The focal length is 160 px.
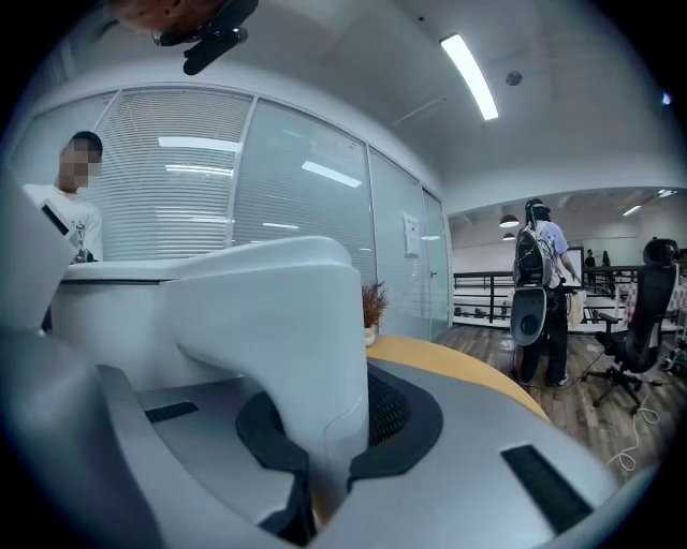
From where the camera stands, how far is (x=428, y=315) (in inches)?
77.56

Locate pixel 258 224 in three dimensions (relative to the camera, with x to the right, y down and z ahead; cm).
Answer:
(-47.4, -27.2, 79.5)

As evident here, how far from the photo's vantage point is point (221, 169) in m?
0.66

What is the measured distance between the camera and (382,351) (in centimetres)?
56.9

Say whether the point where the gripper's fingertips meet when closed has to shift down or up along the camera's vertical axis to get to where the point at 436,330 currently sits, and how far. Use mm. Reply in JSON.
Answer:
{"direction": "down", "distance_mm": 773}

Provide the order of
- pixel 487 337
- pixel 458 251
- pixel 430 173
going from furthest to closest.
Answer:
pixel 458 251
pixel 430 173
pixel 487 337

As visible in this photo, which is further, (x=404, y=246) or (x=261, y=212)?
(x=404, y=246)

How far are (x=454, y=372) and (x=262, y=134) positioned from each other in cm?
150.3

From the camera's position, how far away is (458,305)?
2810mm

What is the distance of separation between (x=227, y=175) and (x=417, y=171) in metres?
2.27

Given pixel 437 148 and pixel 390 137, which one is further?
pixel 437 148

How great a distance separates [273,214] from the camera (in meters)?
0.84

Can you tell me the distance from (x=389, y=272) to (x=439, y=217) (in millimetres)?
1752

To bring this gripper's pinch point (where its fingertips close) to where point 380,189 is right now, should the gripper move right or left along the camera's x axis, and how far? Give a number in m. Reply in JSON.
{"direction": "right", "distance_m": 0.340}

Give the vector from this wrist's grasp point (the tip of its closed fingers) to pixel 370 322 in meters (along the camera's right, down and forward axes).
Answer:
(0.104, 0.130, 0.501)

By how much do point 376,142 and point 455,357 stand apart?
198.6 cm

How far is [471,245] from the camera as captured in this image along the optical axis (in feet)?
13.75

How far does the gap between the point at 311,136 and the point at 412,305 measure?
1849mm

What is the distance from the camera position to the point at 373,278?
4.309 feet

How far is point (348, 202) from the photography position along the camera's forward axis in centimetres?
118.2

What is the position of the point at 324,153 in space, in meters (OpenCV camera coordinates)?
(-0.160, -0.923, 1.063)

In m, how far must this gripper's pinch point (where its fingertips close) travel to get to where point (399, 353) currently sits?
0.53

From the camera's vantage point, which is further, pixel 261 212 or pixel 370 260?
pixel 370 260

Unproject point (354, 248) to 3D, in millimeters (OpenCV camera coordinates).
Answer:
(67, -201, 1206)

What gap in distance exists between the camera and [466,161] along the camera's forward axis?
2.15 m

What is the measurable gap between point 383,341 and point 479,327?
2737 mm

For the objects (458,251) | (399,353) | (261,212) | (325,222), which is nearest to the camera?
(399,353)
